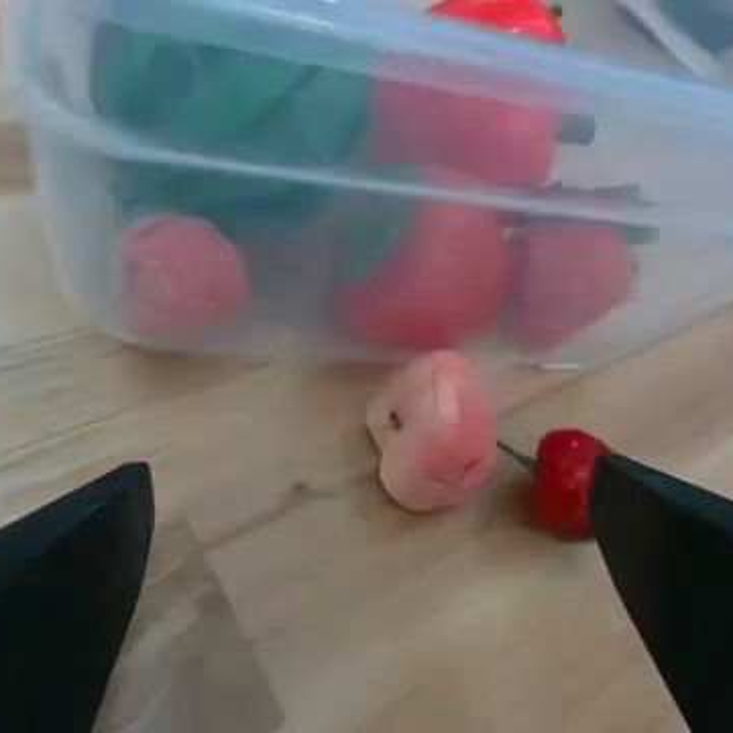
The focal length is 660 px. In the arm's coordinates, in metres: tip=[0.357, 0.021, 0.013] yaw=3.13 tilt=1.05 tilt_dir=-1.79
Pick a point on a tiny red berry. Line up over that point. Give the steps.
Tiny red berry: at (569, 479)
Going straight down, the gripper lands at: (319, 544)
Gap right in the image ≈ 0.049 m
Gap up in the image ≈ 0.014 m
Image right, in the arm's axes = (cos(yaw), sin(yaw)) = (cos(3.13), sin(3.13)) = (-1.000, 0.012)
Image up, in the arm's axes = (-sin(yaw), cos(yaw)) = (-0.012, -1.000)
Move = gap right · image right + gap up · image up = 0.049 · (-1.000, 0.012) + 0.014 · (-0.012, -1.000) = (-0.049, -0.013) m
Goal = tip + move = (0.357, 0.021) + (-0.049, -0.013) = (0.308, 0.008) m
Length of the move = √((-0.049)² + (-0.013)²) = 0.051 m
Already lined up (within 0.02 m)? 0.051 ≥ 0.02, so no
